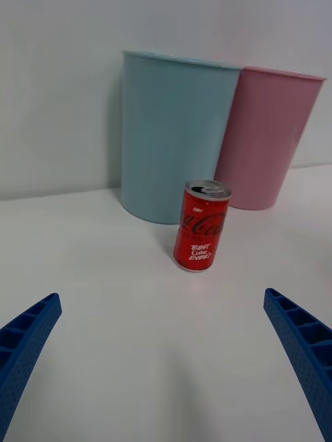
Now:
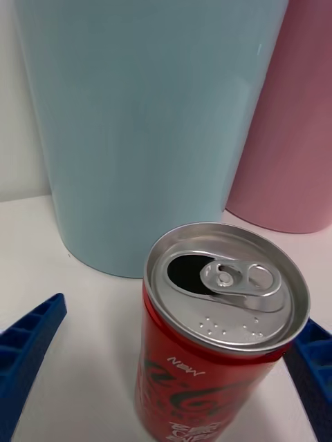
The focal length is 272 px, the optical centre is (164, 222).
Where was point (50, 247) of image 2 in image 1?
[120, 210]
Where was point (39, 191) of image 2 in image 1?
[107, 186]
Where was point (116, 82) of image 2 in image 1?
[169, 132]
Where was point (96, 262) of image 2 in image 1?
[147, 215]
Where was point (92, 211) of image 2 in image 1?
[150, 186]
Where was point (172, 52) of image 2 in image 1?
[190, 122]
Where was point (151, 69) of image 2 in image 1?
[182, 128]
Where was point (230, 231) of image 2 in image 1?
[210, 181]
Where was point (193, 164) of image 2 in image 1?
[197, 164]
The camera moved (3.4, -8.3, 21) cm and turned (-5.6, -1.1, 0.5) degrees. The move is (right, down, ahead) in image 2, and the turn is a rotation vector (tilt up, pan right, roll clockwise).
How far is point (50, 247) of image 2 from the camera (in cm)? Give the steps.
Match in image 1: (120, 210)
Lens distortion: small
With the camera's turn undone = (120, 210) rotated by (5.6, 1.1, -0.5) degrees = (125, 184)
Disparity in x = 125 - 50 = 75 px
Pixels from centre = 125 - 164 = -39 px
Depth = (focal length * move right - pixels from centre * move ahead) / disparity = (272 * 3.4 - (-39) * 21) / 75 = (924.8 - (-819)) / 75 = 1743.8 / 75 = 23.3 cm
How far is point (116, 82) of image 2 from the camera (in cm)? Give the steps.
Match in image 1: (169, 132)
Lens distortion: small
With the camera's turn undone = (169, 132) rotated by (5.6, 1.1, -0.5) degrees = (174, 101)
Disparity in x = 174 - 116 = 58 px
Pixels from centre = 174 - 164 = 10 px
Depth = (focal length * move right - pixels from centre * move ahead) / disparity = (272 * 3.4 - 10 * 21) / 58 = (924.8 - 210) / 58 = 714.8 / 58 = 12.3 cm
